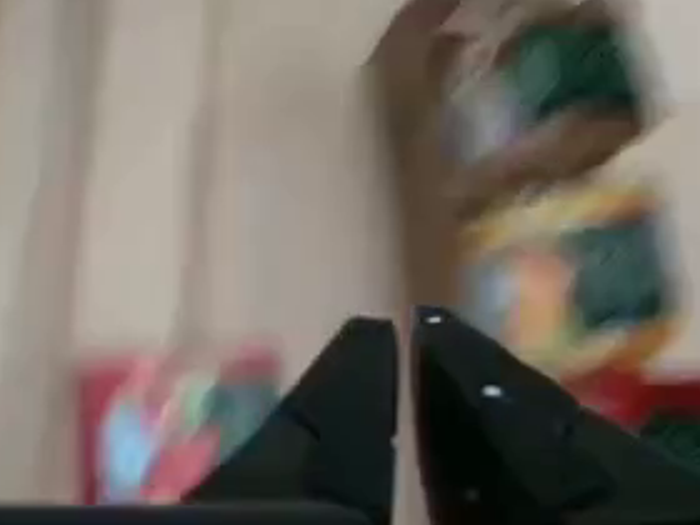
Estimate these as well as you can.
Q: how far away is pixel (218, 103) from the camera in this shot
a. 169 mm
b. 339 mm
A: b. 339 mm
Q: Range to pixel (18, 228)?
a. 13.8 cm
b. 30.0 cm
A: b. 30.0 cm
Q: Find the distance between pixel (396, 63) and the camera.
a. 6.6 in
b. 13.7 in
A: b. 13.7 in
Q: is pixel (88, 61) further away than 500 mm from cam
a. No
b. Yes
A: a. No
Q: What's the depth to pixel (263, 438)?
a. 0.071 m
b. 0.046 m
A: a. 0.071 m
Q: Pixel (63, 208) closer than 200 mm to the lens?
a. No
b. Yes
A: a. No
